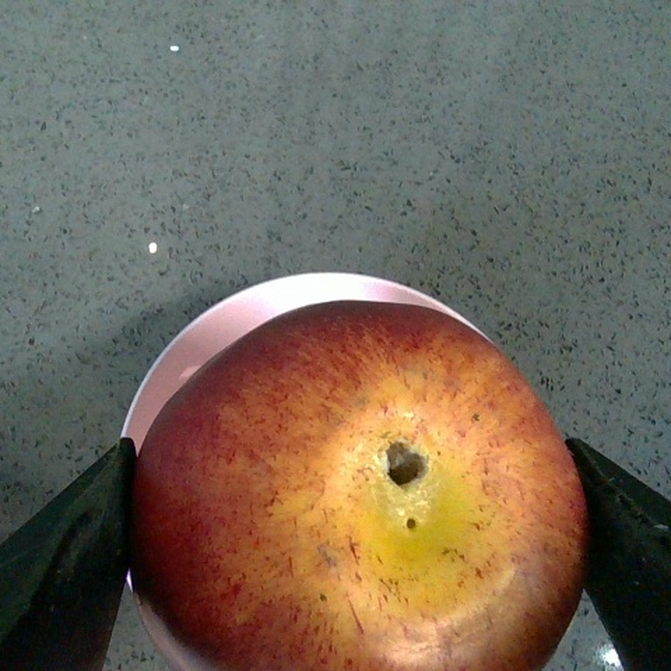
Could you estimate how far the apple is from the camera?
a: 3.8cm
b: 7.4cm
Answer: b
